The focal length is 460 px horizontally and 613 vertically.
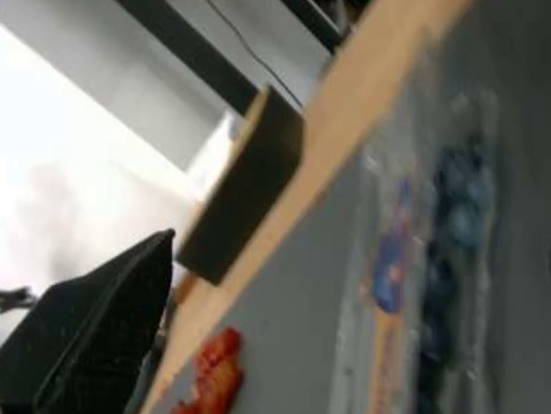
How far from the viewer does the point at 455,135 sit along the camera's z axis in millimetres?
336

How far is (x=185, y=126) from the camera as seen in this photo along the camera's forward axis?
2.970 feet

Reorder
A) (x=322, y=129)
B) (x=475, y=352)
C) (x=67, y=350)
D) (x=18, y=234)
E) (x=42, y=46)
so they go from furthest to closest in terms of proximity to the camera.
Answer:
1. (x=18, y=234)
2. (x=42, y=46)
3. (x=322, y=129)
4. (x=475, y=352)
5. (x=67, y=350)

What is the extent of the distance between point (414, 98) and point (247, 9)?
2.716 ft

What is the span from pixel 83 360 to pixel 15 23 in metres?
0.833

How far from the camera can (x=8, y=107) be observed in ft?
2.689

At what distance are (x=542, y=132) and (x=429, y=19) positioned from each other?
24.6 centimetres

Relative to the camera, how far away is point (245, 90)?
0.904 m

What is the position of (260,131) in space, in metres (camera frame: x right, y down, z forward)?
(-0.018, -0.073, 0.600)

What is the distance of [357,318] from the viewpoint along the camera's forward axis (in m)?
0.348

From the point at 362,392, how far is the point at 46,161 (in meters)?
0.750

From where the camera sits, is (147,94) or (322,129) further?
(147,94)

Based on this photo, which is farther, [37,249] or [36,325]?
[37,249]

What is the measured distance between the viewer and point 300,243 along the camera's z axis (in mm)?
517

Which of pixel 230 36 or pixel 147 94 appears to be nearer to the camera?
pixel 147 94

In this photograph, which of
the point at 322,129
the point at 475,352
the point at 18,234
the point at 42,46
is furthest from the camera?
the point at 18,234

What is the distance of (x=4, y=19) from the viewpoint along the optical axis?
0.770 m

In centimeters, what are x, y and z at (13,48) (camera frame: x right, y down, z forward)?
(-41.3, -18.9, 77.0)

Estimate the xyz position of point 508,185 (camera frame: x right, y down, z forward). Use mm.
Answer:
(142, -10, 262)

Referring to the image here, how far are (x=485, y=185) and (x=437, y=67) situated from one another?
155 mm

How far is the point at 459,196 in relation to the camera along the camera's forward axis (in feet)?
0.956

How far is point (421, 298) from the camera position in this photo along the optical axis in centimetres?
26.4

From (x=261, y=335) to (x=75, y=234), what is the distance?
57.9 cm
